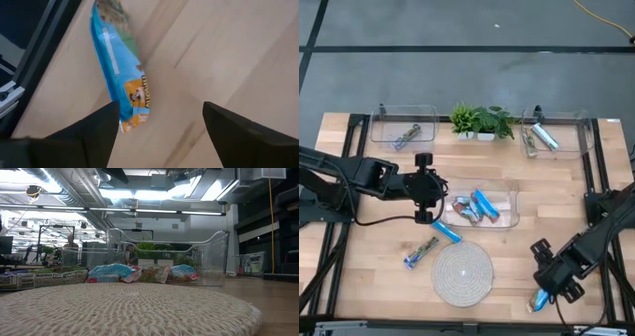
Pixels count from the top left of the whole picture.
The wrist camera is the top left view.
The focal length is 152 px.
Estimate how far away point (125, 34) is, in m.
0.134
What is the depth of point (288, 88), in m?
0.148
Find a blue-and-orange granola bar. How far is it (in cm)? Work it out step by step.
Location: (118, 77)
Opposite edges: (101, 68), (138, 58)
Size in the image = sqrt((138 - 101)**2 + (68 - 58)**2) = 38 px
Physical size ~ 3.4 cm
Distance from the camera = focal length * physical size / size in the image = 152 * 3.4 / 38 = 13.6 cm
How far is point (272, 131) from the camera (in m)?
0.065
